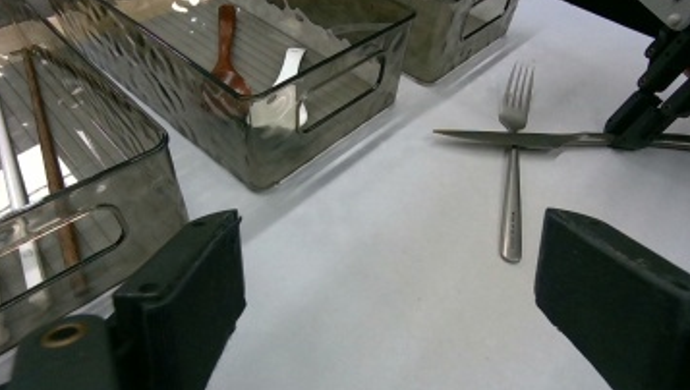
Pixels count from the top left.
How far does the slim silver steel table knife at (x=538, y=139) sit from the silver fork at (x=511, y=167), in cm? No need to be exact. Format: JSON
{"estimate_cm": 4}
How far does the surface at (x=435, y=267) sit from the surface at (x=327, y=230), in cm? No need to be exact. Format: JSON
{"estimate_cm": 7}
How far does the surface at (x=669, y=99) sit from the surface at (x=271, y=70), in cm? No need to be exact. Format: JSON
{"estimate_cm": 30}
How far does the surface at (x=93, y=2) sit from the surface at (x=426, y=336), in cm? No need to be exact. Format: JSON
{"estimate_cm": 30}
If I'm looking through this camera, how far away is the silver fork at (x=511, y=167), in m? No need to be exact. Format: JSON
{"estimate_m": 0.30}
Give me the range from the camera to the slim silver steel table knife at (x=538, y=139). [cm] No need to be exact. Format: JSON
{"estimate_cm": 32}
